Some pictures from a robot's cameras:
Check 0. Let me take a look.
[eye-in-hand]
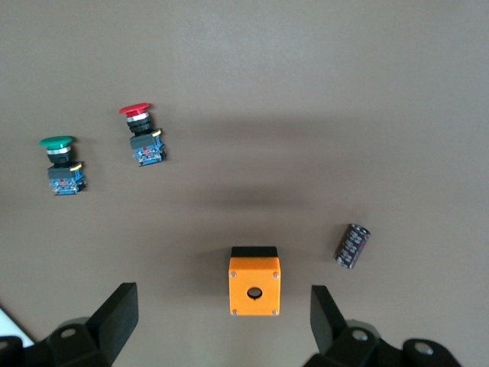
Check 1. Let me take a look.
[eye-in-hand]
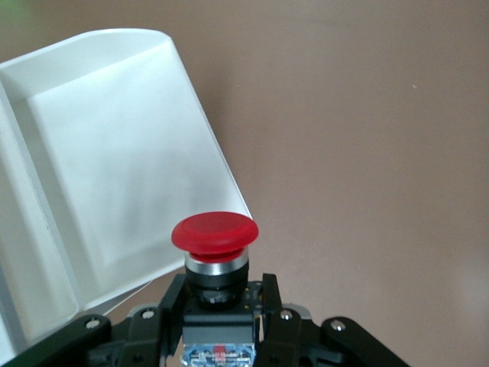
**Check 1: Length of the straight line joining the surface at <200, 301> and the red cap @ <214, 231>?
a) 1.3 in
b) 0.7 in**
a

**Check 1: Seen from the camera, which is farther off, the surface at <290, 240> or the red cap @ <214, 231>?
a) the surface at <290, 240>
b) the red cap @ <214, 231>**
a

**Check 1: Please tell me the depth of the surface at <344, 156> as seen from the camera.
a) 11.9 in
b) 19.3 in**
b

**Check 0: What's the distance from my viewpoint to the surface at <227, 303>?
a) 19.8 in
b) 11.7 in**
a

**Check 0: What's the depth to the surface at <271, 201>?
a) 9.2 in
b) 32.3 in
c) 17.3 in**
c

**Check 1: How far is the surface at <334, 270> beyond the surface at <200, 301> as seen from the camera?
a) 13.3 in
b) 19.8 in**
a

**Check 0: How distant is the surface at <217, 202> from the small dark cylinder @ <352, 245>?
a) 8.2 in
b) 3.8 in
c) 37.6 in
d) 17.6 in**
a

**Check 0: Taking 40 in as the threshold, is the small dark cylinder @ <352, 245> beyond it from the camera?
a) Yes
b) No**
b

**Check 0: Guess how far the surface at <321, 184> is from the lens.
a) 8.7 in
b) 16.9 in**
b

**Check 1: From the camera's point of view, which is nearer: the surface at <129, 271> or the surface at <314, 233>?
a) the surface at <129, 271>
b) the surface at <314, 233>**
a

